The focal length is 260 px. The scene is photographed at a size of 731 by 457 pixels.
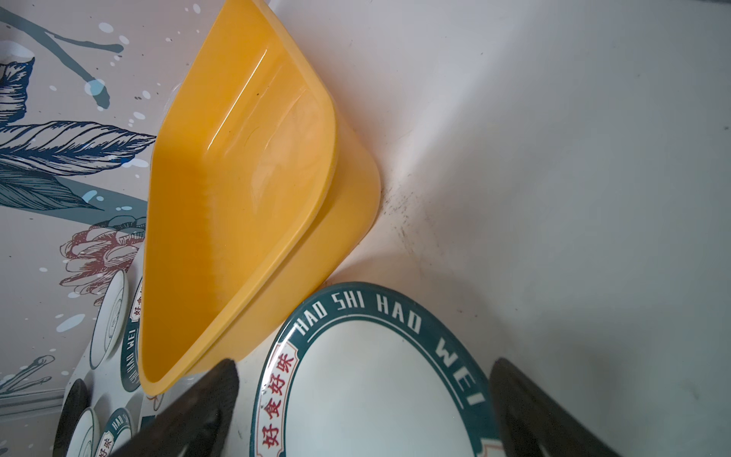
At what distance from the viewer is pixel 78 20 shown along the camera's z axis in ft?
1.18

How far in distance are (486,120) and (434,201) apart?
5.3 cm

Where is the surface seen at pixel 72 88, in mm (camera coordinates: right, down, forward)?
(-449, -197, 393)

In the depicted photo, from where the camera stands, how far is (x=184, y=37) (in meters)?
0.42

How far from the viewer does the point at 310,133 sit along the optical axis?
0.25 metres

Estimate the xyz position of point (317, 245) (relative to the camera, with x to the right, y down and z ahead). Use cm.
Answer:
(-2.7, 1.1, 14.8)

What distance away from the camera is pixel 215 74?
34.8 cm

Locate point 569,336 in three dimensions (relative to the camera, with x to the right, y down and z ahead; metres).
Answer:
(0.087, 0.044, 0.108)

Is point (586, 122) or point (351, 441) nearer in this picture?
point (586, 122)

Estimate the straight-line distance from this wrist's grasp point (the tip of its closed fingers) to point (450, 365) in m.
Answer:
0.05

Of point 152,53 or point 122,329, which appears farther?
point 122,329

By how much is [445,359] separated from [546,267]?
62 millimetres

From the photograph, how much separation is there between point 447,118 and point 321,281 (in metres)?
0.14

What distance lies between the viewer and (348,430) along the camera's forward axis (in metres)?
0.16

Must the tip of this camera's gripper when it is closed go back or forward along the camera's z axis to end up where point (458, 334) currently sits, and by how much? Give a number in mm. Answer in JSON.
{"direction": "forward", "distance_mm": 40}

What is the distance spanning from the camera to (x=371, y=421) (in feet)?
0.50

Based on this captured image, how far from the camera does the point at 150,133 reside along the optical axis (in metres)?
0.47

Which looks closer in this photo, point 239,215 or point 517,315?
point 517,315

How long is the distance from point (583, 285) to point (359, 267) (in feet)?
0.40

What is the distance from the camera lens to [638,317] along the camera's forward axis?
0.10 m

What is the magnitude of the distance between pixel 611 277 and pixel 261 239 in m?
0.26

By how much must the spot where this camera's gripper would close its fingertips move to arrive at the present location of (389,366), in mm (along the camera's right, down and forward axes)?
(16, 29, 59)

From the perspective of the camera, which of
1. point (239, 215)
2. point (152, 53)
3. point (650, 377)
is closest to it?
point (650, 377)

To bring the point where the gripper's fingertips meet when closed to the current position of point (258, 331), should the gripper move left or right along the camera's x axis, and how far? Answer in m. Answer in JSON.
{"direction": "left", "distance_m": 0.076}

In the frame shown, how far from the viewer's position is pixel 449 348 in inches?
4.77

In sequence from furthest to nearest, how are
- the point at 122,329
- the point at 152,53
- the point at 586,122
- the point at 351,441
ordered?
the point at 122,329, the point at 152,53, the point at 351,441, the point at 586,122

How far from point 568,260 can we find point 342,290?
0.391ft
